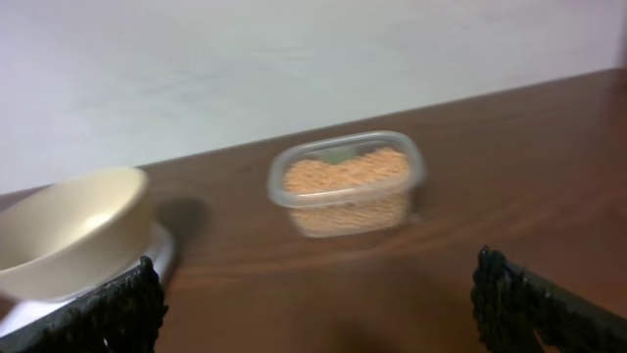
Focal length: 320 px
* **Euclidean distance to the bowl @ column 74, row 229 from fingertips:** 40.5 centimeters
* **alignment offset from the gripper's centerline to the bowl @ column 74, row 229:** 28.7 centimeters left and 14.8 centimeters down
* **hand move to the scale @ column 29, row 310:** 28.2 centimeters left, 18.3 centimeters down and 15.7 centimeters forward
